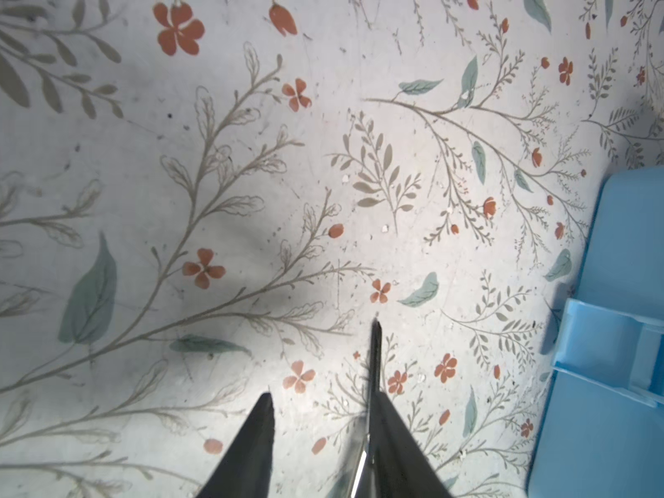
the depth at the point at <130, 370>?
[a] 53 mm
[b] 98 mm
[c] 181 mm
[b]

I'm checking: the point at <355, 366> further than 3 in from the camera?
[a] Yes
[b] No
[a]

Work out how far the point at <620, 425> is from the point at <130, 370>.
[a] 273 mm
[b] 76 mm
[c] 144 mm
[a]

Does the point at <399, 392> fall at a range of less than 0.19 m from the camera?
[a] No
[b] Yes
[b]

